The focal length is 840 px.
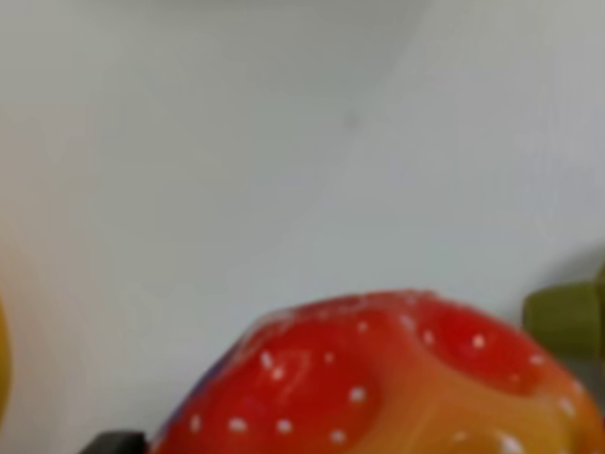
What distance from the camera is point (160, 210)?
0.689ft

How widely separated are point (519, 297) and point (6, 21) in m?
0.15

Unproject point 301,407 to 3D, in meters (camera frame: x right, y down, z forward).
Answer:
(0.000, 0.019, 0.087)

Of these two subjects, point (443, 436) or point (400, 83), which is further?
point (400, 83)

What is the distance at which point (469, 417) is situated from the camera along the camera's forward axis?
0.09 m

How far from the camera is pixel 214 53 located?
0.725 ft

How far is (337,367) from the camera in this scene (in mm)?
90

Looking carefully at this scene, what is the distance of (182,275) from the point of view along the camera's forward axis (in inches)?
8.05

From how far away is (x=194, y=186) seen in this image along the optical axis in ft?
0.69

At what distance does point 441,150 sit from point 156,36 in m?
0.08

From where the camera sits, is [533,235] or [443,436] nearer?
[443,436]

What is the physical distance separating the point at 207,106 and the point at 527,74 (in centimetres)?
8.1

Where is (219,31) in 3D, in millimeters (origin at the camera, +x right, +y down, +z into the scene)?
(-21, -50, 222)

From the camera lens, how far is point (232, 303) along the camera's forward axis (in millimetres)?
201

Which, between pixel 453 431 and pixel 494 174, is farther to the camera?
pixel 494 174

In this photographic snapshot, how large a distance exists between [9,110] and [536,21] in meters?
0.14

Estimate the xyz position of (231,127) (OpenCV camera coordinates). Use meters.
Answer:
(-0.018, -0.025, 0.215)

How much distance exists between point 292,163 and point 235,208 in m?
0.02

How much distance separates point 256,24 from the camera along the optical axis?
0.22 metres

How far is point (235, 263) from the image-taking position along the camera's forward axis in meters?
0.20

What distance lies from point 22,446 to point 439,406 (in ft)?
0.46
